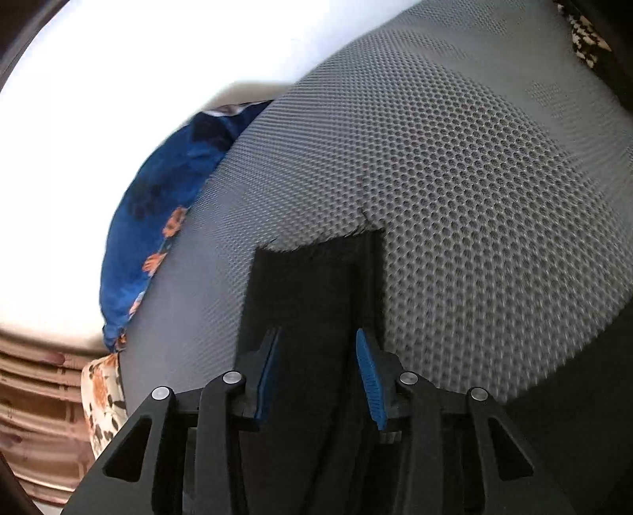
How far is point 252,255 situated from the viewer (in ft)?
0.650

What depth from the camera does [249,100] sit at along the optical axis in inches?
10.52

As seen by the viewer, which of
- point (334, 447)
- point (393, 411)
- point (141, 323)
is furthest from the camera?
point (141, 323)

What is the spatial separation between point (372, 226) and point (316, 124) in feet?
0.385

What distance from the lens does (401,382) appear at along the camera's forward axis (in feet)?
0.240

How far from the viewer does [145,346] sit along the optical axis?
38.6 centimetres

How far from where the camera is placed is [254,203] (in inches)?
8.41

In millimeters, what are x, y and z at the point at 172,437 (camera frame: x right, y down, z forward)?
(-44, 52, 52)

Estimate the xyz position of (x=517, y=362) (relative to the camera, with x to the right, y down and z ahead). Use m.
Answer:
(0.087, 0.041, 0.073)

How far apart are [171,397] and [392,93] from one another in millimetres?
220

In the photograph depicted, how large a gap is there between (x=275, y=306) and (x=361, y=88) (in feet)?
0.622

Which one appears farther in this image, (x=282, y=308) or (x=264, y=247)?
(x=264, y=247)

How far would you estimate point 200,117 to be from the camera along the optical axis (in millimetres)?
234

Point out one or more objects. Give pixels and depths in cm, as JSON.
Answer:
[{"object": "pants", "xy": [313, 284], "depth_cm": 15.0}, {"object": "blue floral fabric", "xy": [158, 222], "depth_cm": 29.8}, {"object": "mat", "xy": [475, 198], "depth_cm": 10.1}]

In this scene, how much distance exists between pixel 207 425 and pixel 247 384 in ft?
0.079

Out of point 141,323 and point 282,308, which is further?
point 141,323

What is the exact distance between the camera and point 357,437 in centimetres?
10.6

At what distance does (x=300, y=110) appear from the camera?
0.206 meters
